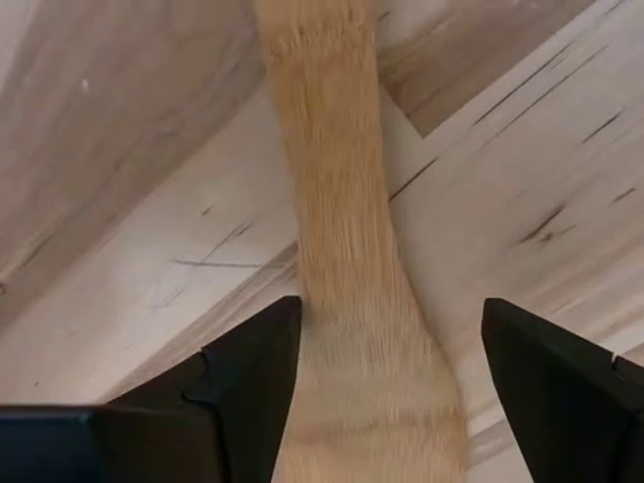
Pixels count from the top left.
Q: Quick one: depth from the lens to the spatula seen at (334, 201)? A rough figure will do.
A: Maybe 0.11 m.
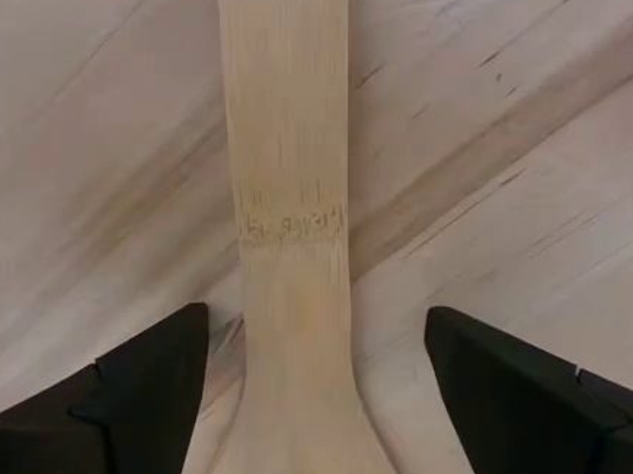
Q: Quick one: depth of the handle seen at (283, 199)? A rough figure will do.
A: Maybe 0.09 m.
